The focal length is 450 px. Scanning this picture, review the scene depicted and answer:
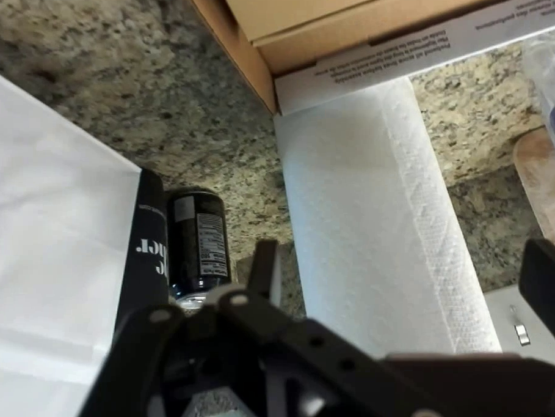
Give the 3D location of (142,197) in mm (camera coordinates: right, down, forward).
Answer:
(-128, -11, 444)

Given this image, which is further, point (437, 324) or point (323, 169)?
point (323, 169)

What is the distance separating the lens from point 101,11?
297 millimetres

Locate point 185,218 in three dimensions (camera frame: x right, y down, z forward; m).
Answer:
(-0.097, 0.011, 0.488)

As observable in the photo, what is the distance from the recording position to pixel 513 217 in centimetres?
54.0

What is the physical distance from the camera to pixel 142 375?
90 millimetres

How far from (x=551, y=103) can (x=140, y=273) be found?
386 millimetres

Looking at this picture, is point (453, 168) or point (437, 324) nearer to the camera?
point (437, 324)

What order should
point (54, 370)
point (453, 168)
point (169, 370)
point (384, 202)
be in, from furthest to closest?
1. point (453, 168)
2. point (384, 202)
3. point (54, 370)
4. point (169, 370)

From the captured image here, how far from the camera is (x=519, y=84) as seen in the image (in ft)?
1.364

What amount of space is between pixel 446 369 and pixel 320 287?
0.220 metres

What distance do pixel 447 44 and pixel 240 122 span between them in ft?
0.625

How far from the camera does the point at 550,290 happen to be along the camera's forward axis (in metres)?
0.133

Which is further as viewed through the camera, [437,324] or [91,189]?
[91,189]

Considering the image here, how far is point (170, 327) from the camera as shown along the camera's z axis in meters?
0.104

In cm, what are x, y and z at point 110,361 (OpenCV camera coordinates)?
(-3.4, 3.1, 9.5)

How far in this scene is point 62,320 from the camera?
247mm

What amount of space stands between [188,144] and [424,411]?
0.396 metres

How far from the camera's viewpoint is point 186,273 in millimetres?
463

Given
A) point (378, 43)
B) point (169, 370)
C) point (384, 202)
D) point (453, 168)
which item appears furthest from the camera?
point (453, 168)

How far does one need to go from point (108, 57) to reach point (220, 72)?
0.079 metres

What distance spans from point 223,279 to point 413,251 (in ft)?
0.797

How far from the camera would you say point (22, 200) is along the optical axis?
256mm
